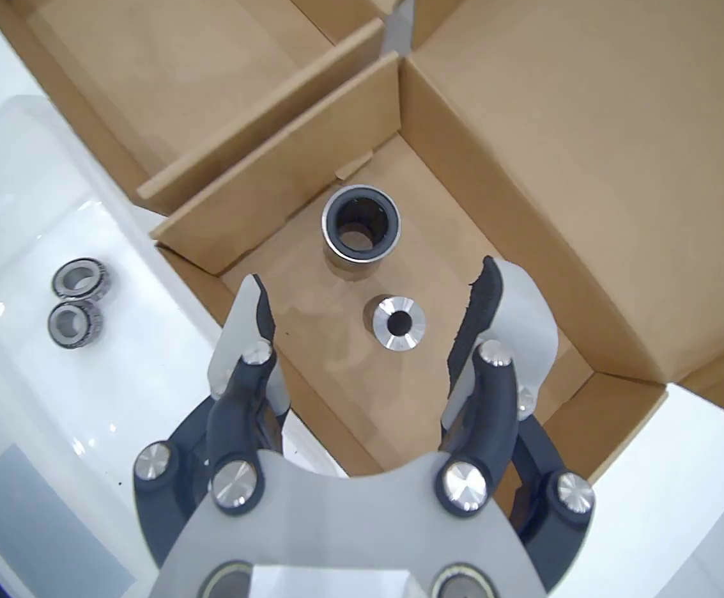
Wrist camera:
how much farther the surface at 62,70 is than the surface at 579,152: 55 millimeters
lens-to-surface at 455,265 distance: 263 millimeters
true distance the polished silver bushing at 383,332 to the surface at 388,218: 76 millimeters
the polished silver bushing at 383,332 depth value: 209 millimeters
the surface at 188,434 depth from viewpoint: 82 millimeters
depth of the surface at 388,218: 192 millimeters
